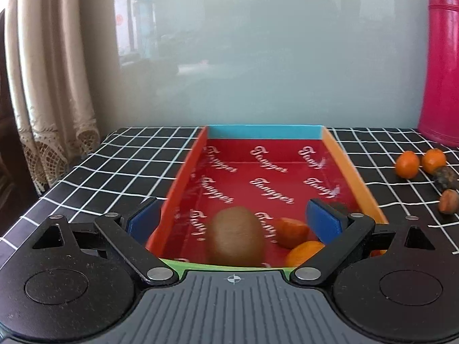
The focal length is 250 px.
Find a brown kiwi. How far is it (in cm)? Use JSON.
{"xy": [235, 233], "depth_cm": 17.5}
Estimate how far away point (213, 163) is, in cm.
36.0
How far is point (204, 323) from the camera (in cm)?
4.4
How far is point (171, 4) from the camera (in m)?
0.47
